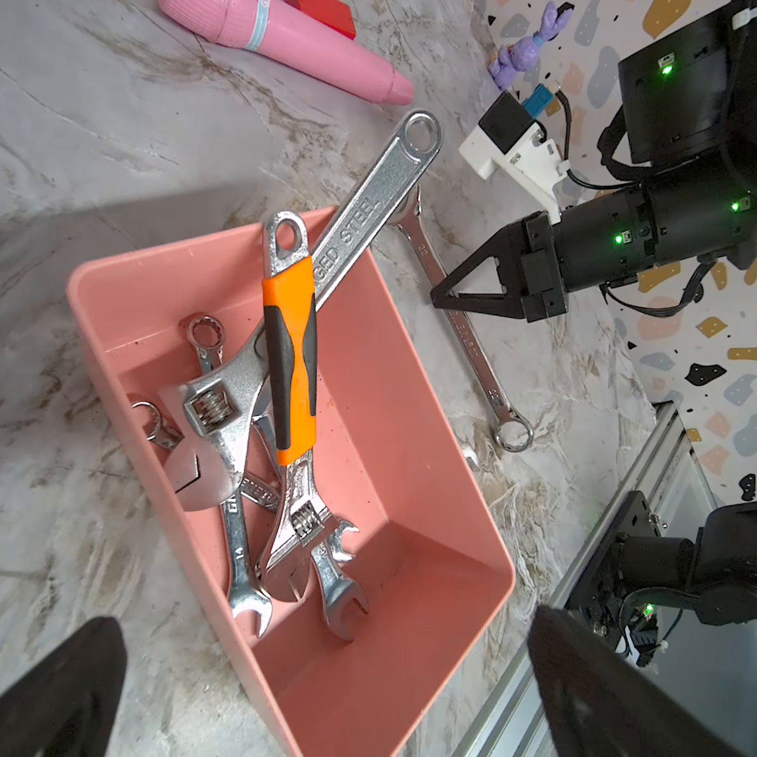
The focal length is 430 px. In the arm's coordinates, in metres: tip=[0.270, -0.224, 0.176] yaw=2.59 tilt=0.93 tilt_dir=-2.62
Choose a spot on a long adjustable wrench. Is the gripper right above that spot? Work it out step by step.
Long adjustable wrench: pixel (211, 403)
Going straight down, the gripper lands at: (165, 577)
Offset right in the image ≈ 0.006 m
Offset up in the image ≈ 0.081 m
Image right, in the arm's axes = (cos(yaw), sin(yaw)) = (cos(2.59), sin(2.59)) = (-0.852, 0.524)
Image up, in the arm's axes = (-sin(yaw), cos(yaw)) = (-0.524, -0.852)
Move = offset right × image right + offset up × image up = 0.006 × (-0.852, 0.524) + 0.081 × (-0.524, -0.852) = (-0.048, -0.066) m
New position = tip + move = (0.270, -0.224) + (-0.048, -0.066) = (0.222, -0.290) m
Distance to move = √((-0.048)² + (-0.066)²) = 0.082 m
Lined up (within 0.02 m)? 0.082 ≥ 0.02, so no
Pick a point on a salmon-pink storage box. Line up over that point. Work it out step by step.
Salmon-pink storage box: pixel (341, 698)
Going straight down, the gripper lands at: (165, 577)
Offset right in the image ≈ 0.090 m
Offset up in the image ≈ -0.059 m
Image right, in the arm's axes = (cos(yaw), sin(yaw)) = (cos(2.59), sin(2.59)) = (-0.852, 0.524)
Image up, in the arm's axes = (-sin(yaw), cos(yaw)) = (-0.524, -0.852)
Move = offset right × image right + offset up × image up = 0.090 × (-0.852, 0.524) + (-0.059) × (-0.524, -0.852) = (-0.046, 0.097) m
New position = tip + move = (0.270, -0.224) + (-0.046, 0.097) = (0.224, -0.127) m
Distance to move = √((-0.046)² + 0.097²) = 0.107 m
Lined up to begin with (within 0.02 m)? 0.107 ≥ 0.02, so no
